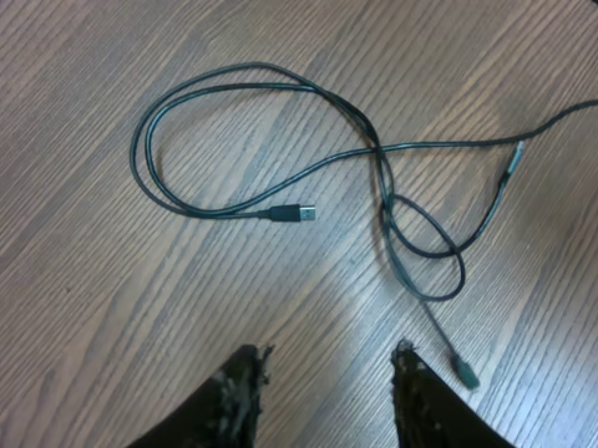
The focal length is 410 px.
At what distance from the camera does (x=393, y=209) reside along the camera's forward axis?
357 mm

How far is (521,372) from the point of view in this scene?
0.341 meters

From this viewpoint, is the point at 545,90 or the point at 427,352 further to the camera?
the point at 545,90

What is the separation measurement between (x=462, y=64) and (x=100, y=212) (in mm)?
354

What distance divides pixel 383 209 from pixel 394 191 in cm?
2.0

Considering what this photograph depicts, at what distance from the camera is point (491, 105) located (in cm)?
36.8

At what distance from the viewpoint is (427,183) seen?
36.0cm

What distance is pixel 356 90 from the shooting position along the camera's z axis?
1.213ft

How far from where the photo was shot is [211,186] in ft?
1.182

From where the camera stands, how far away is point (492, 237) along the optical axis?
355 millimetres

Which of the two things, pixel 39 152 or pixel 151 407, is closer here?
pixel 151 407

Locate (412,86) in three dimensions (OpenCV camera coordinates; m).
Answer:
(0.107, -0.129, 0.370)

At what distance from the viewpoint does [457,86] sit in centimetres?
37.0

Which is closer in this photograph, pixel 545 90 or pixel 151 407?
pixel 151 407

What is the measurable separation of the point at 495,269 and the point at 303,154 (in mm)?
201

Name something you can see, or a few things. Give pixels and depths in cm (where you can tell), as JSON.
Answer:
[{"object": "silver USB plug", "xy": [304, 213], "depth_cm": 35.2}, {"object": "cables", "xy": [383, 148]}, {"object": "dark plug", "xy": [464, 371], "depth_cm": 34.0}]

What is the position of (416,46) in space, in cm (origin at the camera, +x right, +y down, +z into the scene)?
(11.2, -16.8, 37.5)

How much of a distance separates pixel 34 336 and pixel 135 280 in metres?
0.090
